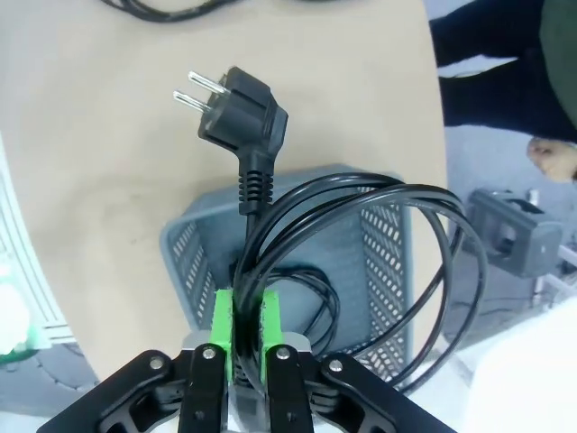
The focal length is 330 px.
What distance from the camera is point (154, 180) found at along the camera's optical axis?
0.369 metres

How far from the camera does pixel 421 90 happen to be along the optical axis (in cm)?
37.6

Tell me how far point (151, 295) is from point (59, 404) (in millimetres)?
2039

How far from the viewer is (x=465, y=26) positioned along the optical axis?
0.606m

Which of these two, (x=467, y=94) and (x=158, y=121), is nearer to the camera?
(x=158, y=121)

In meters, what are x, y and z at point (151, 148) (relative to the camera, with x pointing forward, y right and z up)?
(0.356, -0.161, 0.089)

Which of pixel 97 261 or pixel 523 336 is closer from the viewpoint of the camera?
pixel 97 261

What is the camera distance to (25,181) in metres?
0.338

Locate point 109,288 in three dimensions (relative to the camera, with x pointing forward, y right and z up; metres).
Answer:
(0.404, -0.248, -0.088)

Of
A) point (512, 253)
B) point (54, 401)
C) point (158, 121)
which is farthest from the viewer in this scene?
point (54, 401)

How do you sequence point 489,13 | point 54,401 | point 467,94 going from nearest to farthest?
1. point 489,13
2. point 467,94
3. point 54,401

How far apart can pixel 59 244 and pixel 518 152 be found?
1813mm

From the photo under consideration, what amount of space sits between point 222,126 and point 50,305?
2.212 feet

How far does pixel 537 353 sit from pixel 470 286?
39.70 inches

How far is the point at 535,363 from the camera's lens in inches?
24.51

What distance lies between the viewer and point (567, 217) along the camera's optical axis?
5.055ft

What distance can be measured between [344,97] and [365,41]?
7.7 centimetres

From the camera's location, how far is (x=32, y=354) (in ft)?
1.894

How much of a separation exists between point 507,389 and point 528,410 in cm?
25.2

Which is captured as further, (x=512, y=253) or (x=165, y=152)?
(x=512, y=253)

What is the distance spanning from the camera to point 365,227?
40.5 cm

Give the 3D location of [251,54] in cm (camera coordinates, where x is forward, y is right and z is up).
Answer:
(33.7, -4.2, 19.3)

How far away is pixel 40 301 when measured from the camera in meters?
0.548
